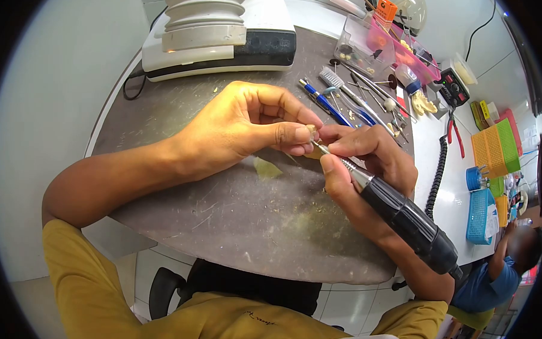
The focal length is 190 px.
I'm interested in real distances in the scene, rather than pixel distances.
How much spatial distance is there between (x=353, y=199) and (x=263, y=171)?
0.10 metres

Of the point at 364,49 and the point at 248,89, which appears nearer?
the point at 248,89

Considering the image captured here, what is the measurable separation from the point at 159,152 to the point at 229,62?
0.431 ft

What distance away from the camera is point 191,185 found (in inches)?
7.30

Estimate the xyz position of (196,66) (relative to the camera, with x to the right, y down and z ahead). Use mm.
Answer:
(-89, -125, 183)

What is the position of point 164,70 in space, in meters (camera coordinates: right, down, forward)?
(-0.132, -0.124, 0.179)

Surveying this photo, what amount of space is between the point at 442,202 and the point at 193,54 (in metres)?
0.47

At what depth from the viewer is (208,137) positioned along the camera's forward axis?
5.21 inches

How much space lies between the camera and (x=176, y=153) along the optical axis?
0.13 meters

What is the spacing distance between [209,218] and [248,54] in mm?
187

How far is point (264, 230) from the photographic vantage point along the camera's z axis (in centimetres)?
18.7

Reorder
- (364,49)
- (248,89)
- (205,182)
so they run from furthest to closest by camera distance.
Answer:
1. (364,49)
2. (205,182)
3. (248,89)

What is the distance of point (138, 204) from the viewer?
0.17 metres

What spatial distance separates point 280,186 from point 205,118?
4.18 inches

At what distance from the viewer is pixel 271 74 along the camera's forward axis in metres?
0.23

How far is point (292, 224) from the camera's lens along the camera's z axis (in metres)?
0.19

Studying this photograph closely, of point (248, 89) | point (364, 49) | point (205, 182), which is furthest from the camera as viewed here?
point (364, 49)

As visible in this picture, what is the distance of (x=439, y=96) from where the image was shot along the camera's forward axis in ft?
0.95

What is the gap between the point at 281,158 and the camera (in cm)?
20.7

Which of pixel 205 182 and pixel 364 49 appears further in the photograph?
pixel 364 49

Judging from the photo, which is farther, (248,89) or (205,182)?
(205,182)

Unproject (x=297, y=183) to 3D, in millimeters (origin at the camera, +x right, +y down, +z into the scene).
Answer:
(29, 15, 203)

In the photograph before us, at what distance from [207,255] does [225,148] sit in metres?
0.12
